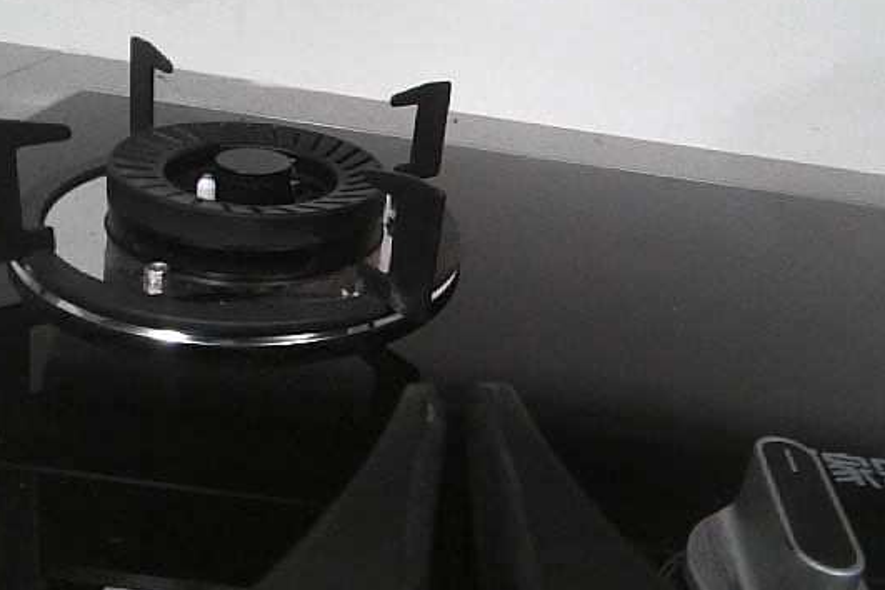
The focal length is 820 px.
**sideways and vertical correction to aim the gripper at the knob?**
7.0 cm right, 5.4 cm down

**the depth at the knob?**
about 17.7 cm

